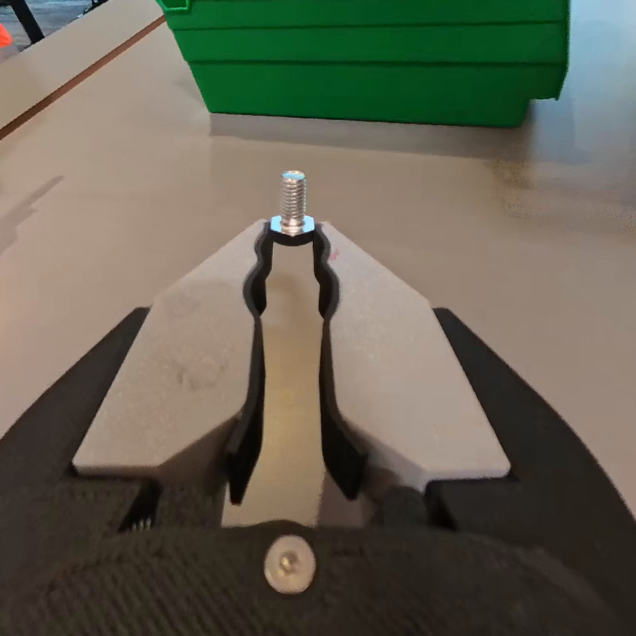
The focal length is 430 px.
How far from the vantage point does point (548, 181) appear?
27.6 cm

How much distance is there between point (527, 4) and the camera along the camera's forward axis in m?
0.23

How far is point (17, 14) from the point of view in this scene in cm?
219.1

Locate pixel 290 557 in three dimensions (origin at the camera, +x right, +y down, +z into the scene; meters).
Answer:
(-0.004, 0.028, 0.056)

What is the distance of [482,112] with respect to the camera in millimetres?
303

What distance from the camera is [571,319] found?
219 millimetres

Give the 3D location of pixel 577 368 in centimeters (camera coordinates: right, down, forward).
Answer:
(11.6, 2.0, 20.5)

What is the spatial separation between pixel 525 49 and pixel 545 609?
30.5 cm

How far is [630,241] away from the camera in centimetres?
24.3

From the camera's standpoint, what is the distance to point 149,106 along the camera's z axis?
0.40 metres

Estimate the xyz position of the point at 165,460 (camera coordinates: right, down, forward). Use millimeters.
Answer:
(-23, 21, 67)

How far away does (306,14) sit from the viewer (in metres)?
0.27

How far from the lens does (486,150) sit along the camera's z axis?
300 mm
